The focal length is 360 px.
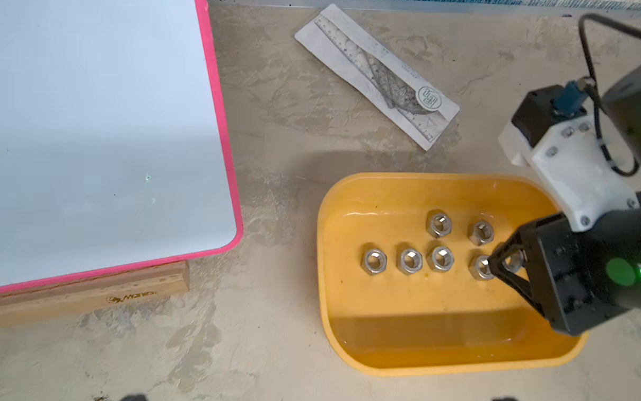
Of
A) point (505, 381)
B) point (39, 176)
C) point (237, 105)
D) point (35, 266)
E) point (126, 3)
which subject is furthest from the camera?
point (237, 105)

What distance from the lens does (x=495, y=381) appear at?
13.49 inches

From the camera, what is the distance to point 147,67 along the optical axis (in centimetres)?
19.6

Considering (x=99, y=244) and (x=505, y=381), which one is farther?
(x=505, y=381)

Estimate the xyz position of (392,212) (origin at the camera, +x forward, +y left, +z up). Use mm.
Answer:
(381, -78, -12)

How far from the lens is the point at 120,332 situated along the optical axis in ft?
1.04

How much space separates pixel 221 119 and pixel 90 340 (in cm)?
23.1

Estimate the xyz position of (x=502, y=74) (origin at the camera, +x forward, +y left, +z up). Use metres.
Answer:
(0.477, -0.243, 0.157)

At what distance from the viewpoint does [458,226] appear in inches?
15.29

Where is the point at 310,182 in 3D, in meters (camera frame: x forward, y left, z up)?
(0.389, 0.011, 0.018)

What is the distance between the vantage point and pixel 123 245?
10.69 inches

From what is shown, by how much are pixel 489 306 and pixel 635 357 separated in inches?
6.75

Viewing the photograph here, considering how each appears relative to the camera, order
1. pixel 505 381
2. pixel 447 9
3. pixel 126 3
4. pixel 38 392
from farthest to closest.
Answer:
pixel 447 9, pixel 505 381, pixel 38 392, pixel 126 3

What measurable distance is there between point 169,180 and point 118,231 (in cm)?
5.8

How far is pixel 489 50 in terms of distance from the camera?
48.8cm

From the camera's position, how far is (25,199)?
22.7cm

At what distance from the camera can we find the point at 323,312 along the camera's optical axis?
0.28 meters

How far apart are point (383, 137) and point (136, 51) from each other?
28.5cm

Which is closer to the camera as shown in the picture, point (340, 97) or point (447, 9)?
point (340, 97)

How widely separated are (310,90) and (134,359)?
0.32 meters

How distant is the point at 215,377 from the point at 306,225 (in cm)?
15.8

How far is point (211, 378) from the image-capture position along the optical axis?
0.31 meters

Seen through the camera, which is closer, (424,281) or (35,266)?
(35,266)
